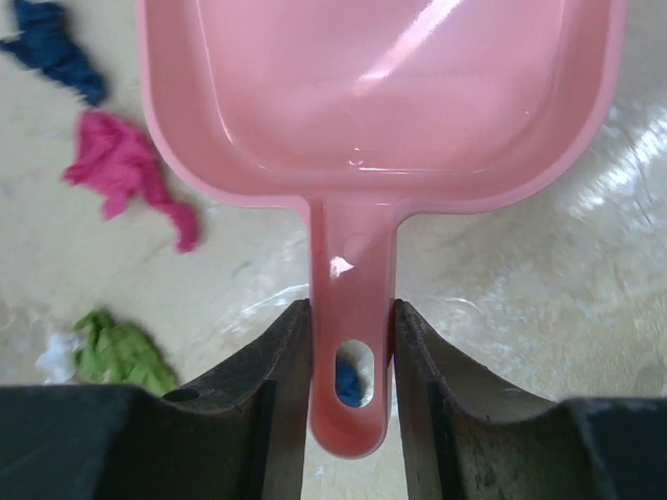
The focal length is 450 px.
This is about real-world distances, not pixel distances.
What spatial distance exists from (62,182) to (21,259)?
69 mm

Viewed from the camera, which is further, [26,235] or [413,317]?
[26,235]

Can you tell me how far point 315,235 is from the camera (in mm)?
134

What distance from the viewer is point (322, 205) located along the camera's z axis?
0.13 m

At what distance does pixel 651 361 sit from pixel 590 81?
5.79 inches

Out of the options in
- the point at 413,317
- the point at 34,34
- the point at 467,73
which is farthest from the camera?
the point at 34,34

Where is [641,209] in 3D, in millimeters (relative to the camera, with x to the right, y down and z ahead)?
(131, -17, 184)

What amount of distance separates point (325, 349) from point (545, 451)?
4.20 inches

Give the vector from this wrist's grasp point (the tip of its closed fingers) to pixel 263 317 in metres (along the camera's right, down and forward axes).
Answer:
(-0.045, 0.010, 0.110)

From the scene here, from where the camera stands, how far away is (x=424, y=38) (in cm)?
14.5

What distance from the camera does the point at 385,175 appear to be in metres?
0.16

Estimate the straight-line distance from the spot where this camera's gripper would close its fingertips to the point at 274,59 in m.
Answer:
0.10

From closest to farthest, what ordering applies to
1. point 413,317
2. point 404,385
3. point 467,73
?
1. point 404,385
2. point 413,317
3. point 467,73

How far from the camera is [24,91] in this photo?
0.860 feet

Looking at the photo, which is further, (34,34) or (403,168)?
(34,34)

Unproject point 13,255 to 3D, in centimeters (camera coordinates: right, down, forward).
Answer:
(-20.8, 0.4, 30.3)

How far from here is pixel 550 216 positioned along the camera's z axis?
7.72 inches

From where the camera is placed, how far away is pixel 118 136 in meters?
0.24

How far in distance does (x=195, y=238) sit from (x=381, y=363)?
0.15 metres

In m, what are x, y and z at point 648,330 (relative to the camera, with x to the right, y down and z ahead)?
(0.144, 0.037, 0.197)

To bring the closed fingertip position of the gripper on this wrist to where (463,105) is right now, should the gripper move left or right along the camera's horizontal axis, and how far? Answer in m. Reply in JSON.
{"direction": "right", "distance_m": 0.037}

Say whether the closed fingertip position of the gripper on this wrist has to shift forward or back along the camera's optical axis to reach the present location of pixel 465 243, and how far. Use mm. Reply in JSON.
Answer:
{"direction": "forward", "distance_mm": 63}

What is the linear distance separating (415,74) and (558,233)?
0.10 m

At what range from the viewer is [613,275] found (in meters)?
0.20

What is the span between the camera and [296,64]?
15.6 cm

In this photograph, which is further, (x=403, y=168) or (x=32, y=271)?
(x=32, y=271)

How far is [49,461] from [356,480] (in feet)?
0.90
